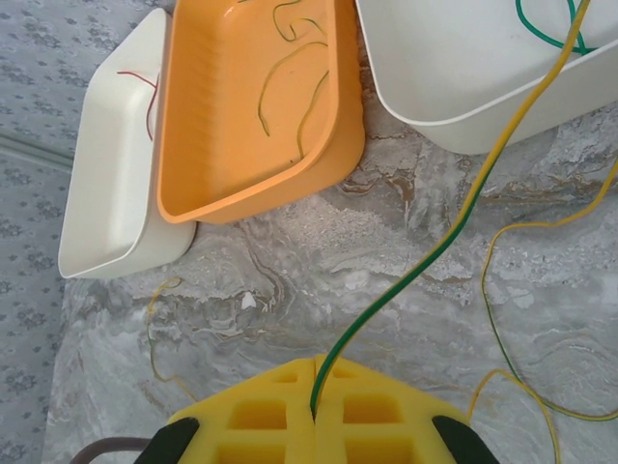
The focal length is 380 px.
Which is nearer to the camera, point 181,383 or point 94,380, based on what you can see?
point 181,383

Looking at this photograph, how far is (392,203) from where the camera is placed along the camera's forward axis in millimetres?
311

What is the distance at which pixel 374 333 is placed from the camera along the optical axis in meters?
0.297

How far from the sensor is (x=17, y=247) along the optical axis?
2.445 ft

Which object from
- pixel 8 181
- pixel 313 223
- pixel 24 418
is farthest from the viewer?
pixel 8 181

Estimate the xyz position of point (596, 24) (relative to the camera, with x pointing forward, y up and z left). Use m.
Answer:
(0.239, 0.133, -0.183)

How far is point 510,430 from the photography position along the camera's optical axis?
0.743ft

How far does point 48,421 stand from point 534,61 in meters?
0.848

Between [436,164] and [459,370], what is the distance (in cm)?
15.1

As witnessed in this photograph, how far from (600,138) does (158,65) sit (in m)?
0.620

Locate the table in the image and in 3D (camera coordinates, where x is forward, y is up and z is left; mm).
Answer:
(281, 262), at (377, -30, 29)

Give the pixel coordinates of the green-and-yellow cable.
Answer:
[425,259]

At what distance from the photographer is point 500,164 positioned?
0.861 feet

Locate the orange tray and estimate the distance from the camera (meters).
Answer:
(182, 127), 0.456 meters

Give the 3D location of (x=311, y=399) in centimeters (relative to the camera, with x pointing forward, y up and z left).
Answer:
(7.0, -3.1, 0.0)

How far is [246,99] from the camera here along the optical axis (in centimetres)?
46.2

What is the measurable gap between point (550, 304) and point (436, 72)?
19.5 centimetres

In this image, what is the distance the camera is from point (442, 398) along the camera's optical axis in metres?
0.255

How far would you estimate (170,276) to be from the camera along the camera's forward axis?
499mm

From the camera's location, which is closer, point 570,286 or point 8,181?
point 570,286
